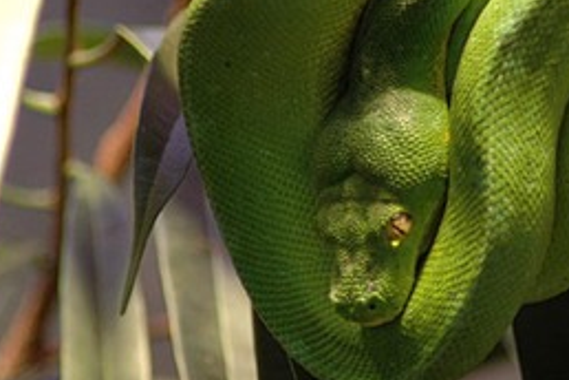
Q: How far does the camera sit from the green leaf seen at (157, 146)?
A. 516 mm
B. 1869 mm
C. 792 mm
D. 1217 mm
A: A
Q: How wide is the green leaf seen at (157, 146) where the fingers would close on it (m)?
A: 0.015 m
